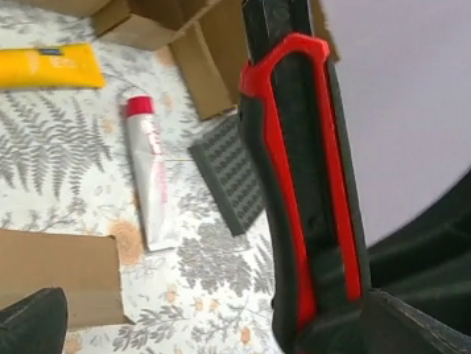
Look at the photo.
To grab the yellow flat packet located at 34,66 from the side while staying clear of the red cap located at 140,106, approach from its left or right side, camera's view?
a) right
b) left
b
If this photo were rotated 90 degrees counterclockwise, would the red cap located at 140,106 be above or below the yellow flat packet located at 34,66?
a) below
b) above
b
